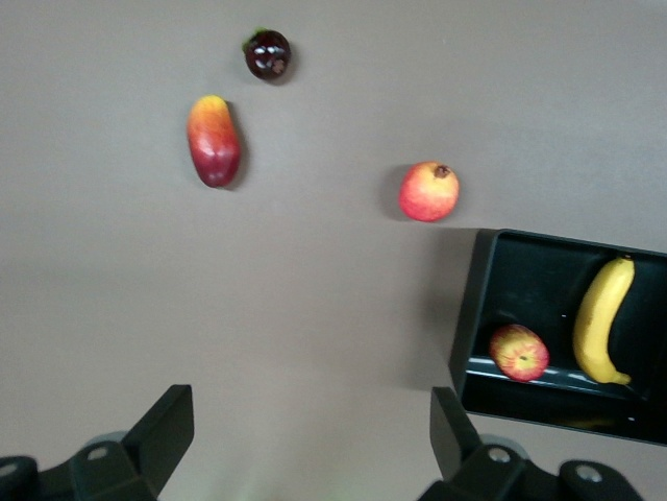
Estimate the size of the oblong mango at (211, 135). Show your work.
Physical span ≈ 11.6 cm
Opposite edges: (202, 97), (223, 184)
Apparent span = √((223 − 202)² + (184 − 97)²) = 89 px
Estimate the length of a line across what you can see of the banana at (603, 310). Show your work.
Physical span ≈ 17.1 cm
Opposite edges: (600, 382), (605, 264)
Apparent span = √((605 − 600)² + (382 − 264)²) = 118 px
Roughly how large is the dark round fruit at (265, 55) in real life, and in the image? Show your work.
Physical span ≈ 5.9 cm
Opposite edges: (251, 71), (284, 37)
Apparent span = √((284 − 251)² + (71 − 37)²) = 47 px
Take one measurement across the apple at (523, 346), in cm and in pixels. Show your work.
Physical span ≈ 6.8 cm
Opposite edges: (501, 370), (536, 334)
Apparent span = √((536 − 501)² + (370 − 334)²) = 50 px
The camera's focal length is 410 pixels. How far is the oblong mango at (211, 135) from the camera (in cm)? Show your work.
Depth = focal length × physical span ÷ apparent span = 410 × 11.6 ÷ 89 = 53.4 cm
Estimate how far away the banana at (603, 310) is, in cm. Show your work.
Depth = focal length × physical span ÷ apparent span = 410 × 17.1 ÷ 118 = 59.4 cm
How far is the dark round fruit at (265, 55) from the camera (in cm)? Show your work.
Depth = focal length × physical span ÷ apparent span = 410 × 5.9 ÷ 47 = 51.5 cm
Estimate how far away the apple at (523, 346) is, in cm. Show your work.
Depth = focal length × physical span ÷ apparent span = 410 × 6.8 ÷ 50 = 55.8 cm
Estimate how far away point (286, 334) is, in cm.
62.3
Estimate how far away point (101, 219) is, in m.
0.610
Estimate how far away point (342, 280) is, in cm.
60.3
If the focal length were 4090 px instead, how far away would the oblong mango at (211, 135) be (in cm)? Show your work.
Depth = focal length × physical span ÷ apparent span = 4090 × 11.6 ÷ 89 = 533.1 cm
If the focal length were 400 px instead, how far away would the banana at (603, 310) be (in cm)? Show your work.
Depth = focal length × physical span ÷ apparent span = 400 × 17.1 ÷ 118 = 58.0 cm
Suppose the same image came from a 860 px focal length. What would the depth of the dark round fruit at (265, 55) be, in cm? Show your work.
Depth = focal length × physical span ÷ apparent span = 860 × 5.9 ÷ 47 = 108.0 cm
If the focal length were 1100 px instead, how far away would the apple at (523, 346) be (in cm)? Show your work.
Depth = focal length × physical span ÷ apparent span = 1100 × 6.8 ÷ 50 = 149.6 cm
